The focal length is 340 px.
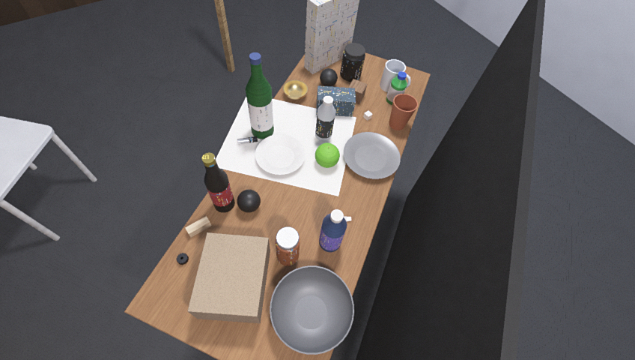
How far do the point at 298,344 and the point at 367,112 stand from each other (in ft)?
2.553

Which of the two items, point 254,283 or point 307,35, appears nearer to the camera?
point 254,283

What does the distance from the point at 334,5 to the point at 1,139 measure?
1656 mm

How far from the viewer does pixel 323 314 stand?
0.839 meters

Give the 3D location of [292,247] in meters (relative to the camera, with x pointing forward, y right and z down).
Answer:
(0.795, -0.060, 0.161)

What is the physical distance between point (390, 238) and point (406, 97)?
1.032 m

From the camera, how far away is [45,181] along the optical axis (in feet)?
6.507

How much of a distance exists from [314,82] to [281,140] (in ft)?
1.027

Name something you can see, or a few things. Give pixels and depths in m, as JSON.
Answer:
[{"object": "bowl", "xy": [311, 310], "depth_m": 0.843}, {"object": "bottle", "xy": [397, 87], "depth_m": 1.174}, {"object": "block", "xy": [359, 90], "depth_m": 1.195}]

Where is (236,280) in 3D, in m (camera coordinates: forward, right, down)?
(0.778, -0.189, 0.232)

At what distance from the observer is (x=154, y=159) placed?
2.119m

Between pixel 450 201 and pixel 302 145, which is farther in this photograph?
pixel 302 145

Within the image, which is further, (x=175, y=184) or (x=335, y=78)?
(x=175, y=184)

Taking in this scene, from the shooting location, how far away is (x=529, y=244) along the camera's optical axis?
6.541 ft

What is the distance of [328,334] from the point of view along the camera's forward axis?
2.649 ft

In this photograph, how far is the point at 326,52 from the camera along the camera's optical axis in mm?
1266

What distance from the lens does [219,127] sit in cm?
228.9

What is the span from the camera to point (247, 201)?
3.034 ft
